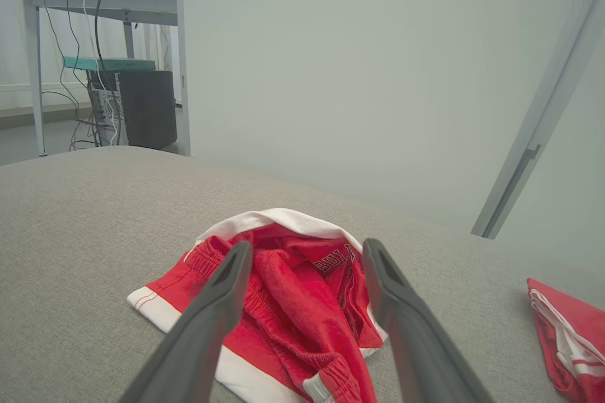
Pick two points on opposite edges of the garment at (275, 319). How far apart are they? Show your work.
Actual span ≈ 14.9 cm
Endpoints: (221, 382), (350, 235)
Span in pixels = √((350 − 221)² + (382 − 235)²) = 196 px
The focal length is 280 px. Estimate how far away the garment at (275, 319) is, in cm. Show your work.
Depth = focal length × actual span / span in pixels = 280 × 14.9 / 196 = 21.3 cm
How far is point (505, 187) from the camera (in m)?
0.69
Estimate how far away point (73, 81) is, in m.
2.33
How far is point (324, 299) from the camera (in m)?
0.22
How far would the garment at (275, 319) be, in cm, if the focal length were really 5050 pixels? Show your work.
Depth = focal length × actual span / span in pixels = 5050 × 14.9 / 196 = 383.9 cm
